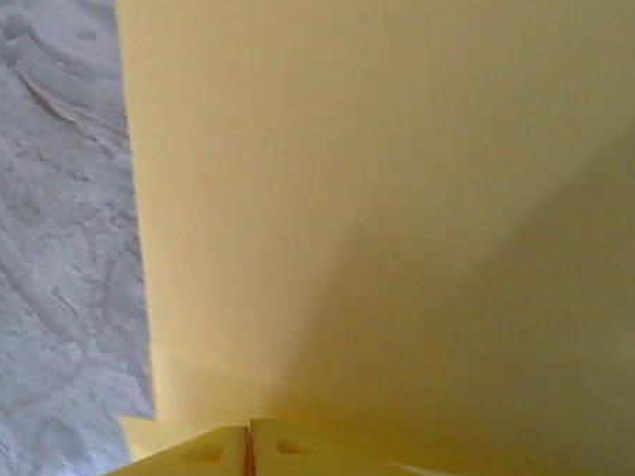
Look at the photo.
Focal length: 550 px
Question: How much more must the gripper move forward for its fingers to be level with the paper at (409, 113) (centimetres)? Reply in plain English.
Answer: The axial distance from the jaws to the paper at (409, 113) is 2.0 cm.

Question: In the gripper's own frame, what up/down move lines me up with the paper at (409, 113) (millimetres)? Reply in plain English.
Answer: The gripper's vertical error to the paper at (409, 113), expressed in its own frame, is 52 mm up.

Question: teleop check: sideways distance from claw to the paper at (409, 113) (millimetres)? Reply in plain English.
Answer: To be in line with the paper at (409, 113), the fingertips should slide 26 mm to the right.

